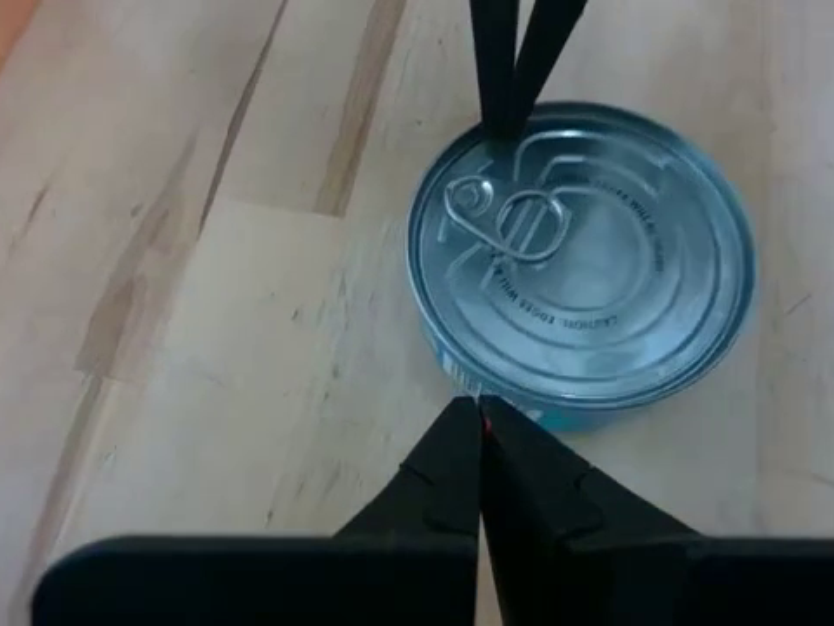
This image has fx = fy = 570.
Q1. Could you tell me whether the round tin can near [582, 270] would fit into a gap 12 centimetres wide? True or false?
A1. True

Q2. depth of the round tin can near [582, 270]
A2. 5 inches

